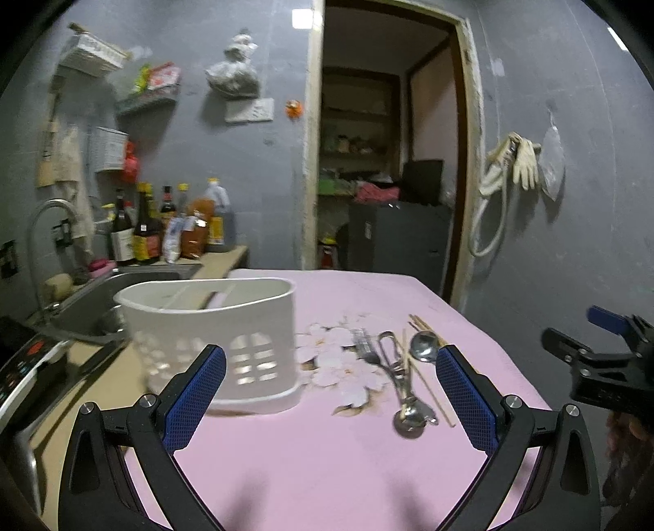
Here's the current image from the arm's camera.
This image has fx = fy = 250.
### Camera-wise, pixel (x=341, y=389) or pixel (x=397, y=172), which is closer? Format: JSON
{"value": "pixel (x=341, y=389)"}

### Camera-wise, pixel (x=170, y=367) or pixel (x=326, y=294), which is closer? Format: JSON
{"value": "pixel (x=170, y=367)"}

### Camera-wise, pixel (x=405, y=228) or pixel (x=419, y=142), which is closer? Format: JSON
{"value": "pixel (x=405, y=228)"}

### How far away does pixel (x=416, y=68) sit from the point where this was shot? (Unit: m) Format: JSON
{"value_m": 1.41}

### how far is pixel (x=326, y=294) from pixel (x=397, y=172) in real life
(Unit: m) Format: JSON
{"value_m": 1.82}

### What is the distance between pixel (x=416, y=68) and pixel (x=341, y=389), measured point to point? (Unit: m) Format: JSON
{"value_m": 2.24}

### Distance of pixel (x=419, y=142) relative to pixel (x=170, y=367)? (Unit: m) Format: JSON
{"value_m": 2.02}

